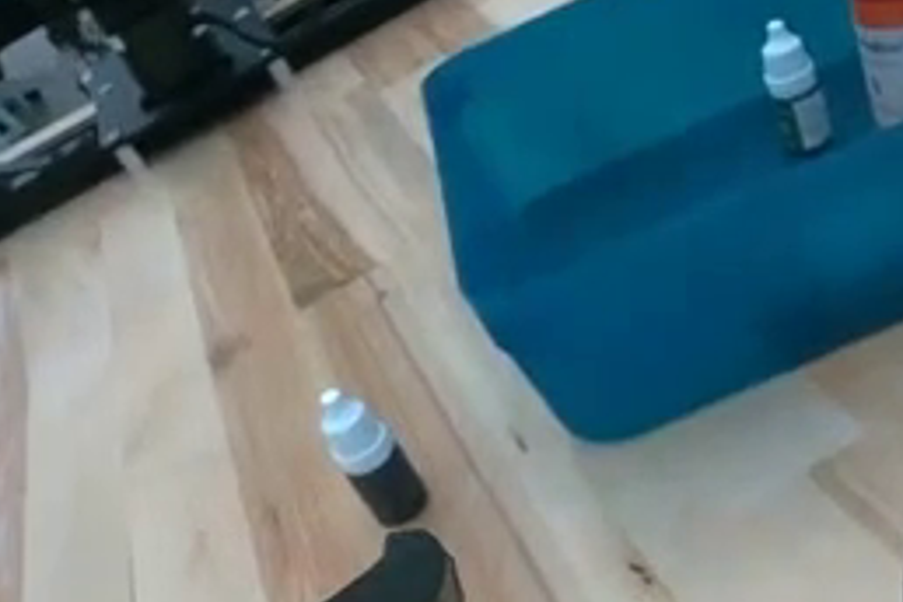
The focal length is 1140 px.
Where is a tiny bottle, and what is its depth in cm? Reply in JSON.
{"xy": [358, 442], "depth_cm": 34.1}
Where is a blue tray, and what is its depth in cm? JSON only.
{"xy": [680, 257], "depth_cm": 30.4}
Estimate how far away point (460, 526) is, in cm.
35.0
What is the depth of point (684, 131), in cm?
46.9
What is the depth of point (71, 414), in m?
0.499
